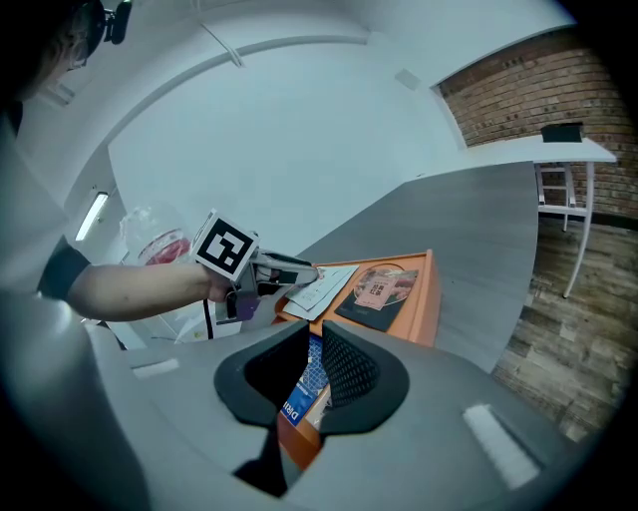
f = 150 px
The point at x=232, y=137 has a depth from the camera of 0.59 metres.
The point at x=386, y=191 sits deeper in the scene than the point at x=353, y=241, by 0.32 metres.
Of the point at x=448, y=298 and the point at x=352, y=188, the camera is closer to the point at x=448, y=298.
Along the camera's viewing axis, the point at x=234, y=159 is 0.62 metres out.
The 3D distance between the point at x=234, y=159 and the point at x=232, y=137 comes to 0.12 metres.
